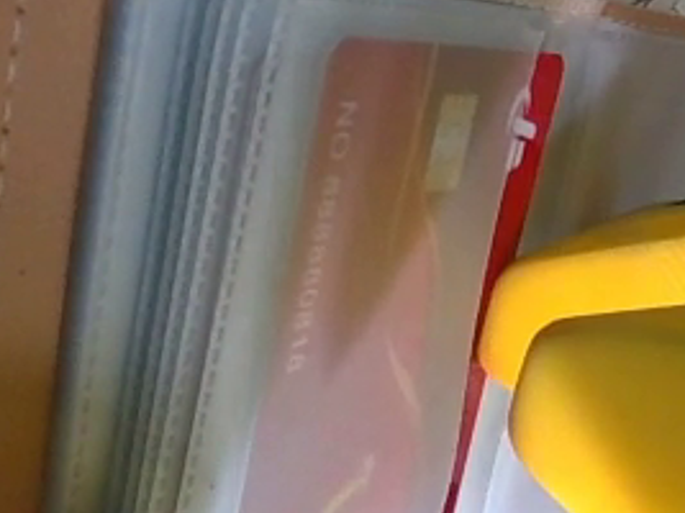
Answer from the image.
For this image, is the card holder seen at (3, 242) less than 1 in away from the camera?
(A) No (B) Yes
A
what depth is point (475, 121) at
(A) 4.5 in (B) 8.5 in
A
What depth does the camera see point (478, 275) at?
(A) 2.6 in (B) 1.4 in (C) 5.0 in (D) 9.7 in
C
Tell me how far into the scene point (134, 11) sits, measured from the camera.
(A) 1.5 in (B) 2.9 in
B
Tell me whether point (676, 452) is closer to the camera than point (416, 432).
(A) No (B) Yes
B
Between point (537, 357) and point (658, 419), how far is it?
0.6 in.
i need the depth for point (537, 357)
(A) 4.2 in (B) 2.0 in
A
